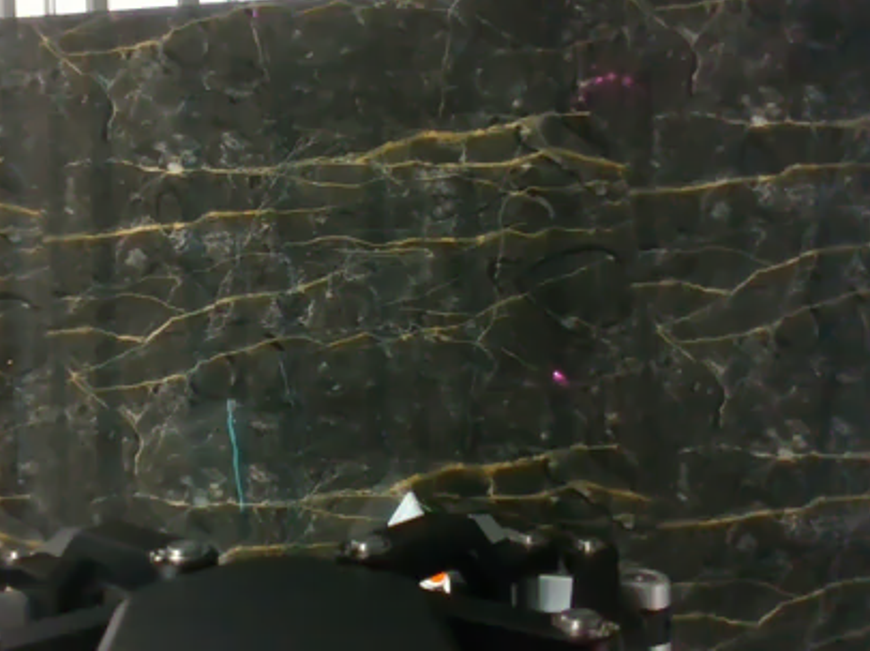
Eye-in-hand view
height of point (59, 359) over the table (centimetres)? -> Approx. 0.0 cm
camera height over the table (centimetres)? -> Approx. 42.8 cm
